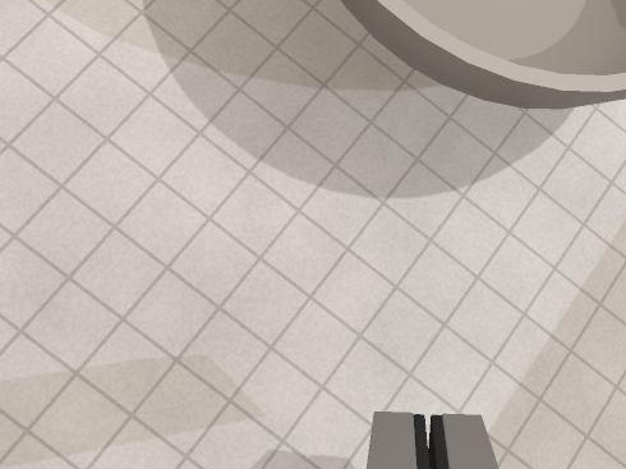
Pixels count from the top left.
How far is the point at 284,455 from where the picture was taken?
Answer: 13.1 cm.
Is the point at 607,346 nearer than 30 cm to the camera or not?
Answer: Yes.
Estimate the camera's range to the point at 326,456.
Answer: 13.2 cm.
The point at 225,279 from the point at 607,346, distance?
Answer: 8.3 cm.
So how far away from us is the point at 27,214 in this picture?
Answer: 13.5 cm.
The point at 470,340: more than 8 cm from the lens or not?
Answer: Yes.
